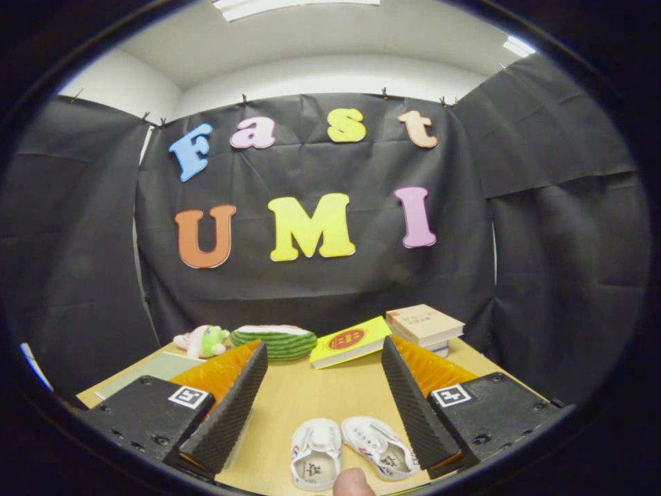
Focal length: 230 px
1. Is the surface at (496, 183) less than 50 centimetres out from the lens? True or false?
false
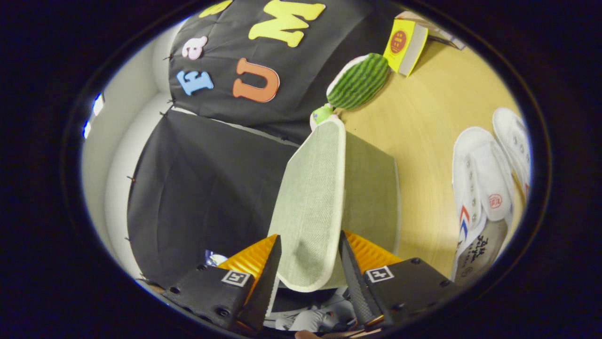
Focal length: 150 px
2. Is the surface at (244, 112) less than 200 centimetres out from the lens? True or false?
true
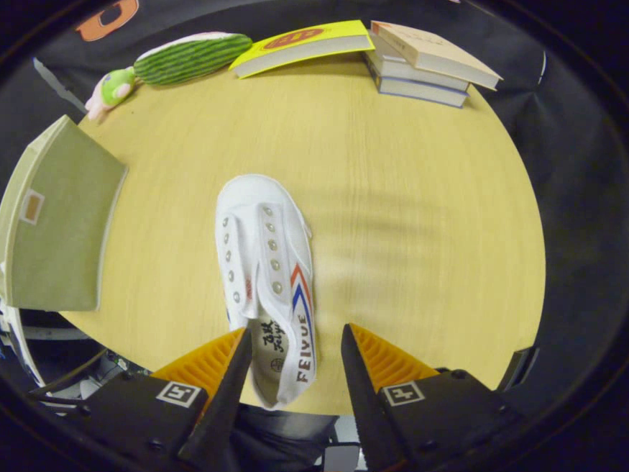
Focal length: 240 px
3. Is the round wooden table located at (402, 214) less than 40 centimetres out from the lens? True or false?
true
